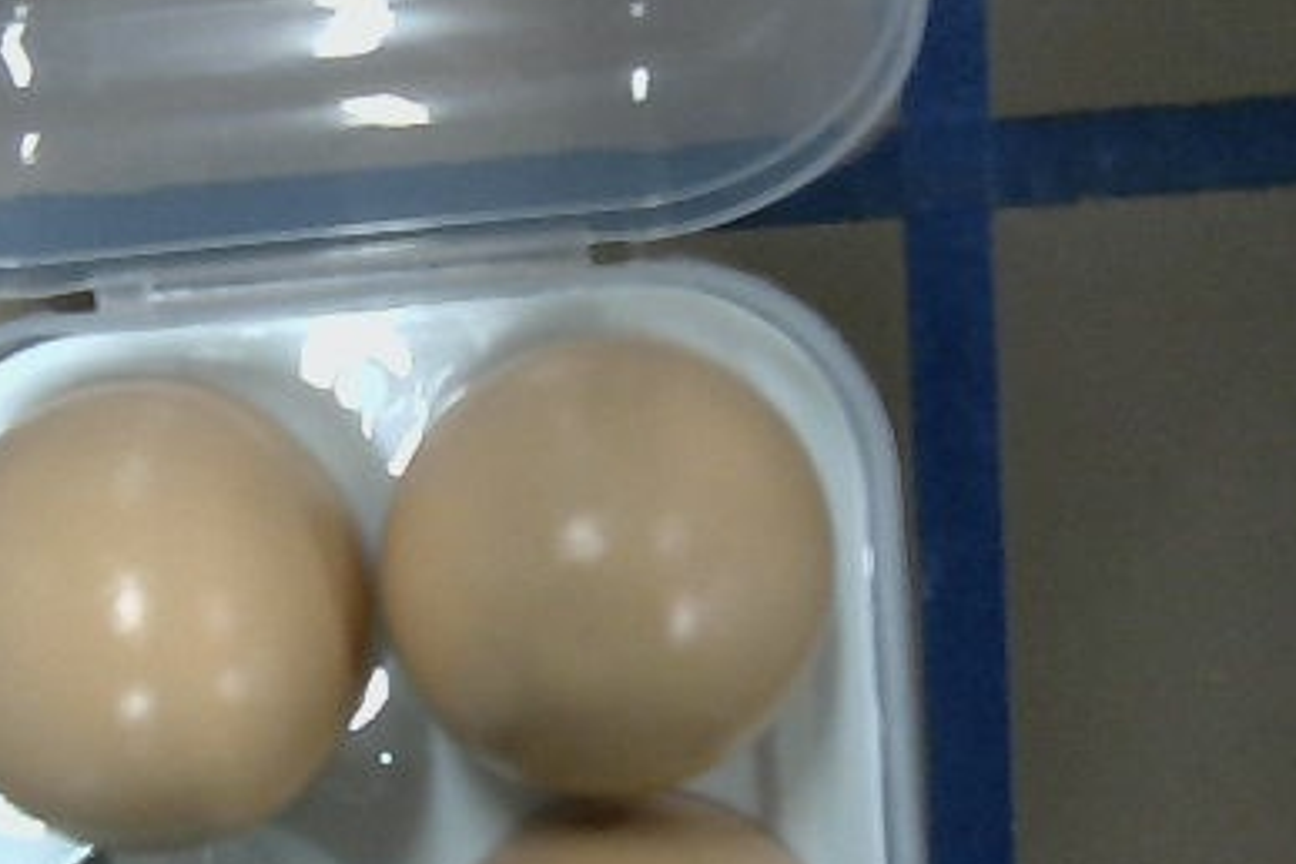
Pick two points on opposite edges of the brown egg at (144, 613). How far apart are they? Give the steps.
Physical size: about 4.3 cm
Endpoints: (90, 394), (201, 839)
Size in the image = sqrt((201 - 90)^2 + (839 - 394)^2) = 459 px
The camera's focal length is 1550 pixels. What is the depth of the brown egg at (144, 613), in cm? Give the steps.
Depth = focal length * physical size / size in the image = 1550 * 4.3 / 459 = 14.5 cm
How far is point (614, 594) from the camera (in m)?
0.13
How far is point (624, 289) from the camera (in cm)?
17.0
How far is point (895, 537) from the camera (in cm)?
17.9
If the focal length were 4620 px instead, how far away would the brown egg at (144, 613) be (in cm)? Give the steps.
Depth = focal length * physical size / size in the image = 4620 * 4.3 / 459 = 43.3 cm
